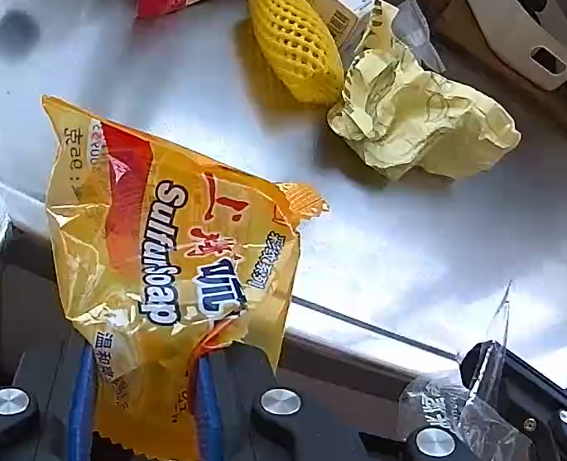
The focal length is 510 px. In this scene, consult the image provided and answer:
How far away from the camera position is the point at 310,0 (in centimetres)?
33.8

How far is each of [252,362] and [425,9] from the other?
51.5 cm

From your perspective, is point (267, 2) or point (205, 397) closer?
point (205, 397)

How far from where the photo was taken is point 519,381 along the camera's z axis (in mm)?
173

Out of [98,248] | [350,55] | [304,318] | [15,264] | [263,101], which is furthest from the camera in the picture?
[350,55]

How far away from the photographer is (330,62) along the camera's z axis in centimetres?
30.1

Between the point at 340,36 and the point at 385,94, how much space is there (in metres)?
0.063

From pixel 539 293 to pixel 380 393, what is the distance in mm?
173

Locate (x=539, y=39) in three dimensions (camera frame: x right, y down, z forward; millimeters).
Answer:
(292, -191, 479)

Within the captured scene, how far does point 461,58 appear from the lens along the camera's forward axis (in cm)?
48.8

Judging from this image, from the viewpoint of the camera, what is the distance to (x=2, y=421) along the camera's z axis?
0.219 feet

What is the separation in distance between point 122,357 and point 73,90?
195mm

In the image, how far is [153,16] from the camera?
0.300m

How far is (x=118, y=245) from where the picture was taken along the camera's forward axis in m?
0.108

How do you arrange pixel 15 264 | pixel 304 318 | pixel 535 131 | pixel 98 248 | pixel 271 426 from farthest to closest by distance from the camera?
pixel 535 131, pixel 304 318, pixel 15 264, pixel 98 248, pixel 271 426

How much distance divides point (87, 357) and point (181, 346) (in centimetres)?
1.9

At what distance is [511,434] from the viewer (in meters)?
0.164

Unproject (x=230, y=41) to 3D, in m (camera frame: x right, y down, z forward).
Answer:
(-0.032, -0.125, 0.323)

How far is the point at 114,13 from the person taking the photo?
28.7 cm

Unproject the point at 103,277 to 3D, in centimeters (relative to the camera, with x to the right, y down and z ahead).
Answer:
(-3.7, 1.0, 10.2)

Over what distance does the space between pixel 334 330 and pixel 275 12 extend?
19.7 centimetres

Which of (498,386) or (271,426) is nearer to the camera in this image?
(271,426)

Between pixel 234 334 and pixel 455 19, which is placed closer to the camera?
pixel 234 334
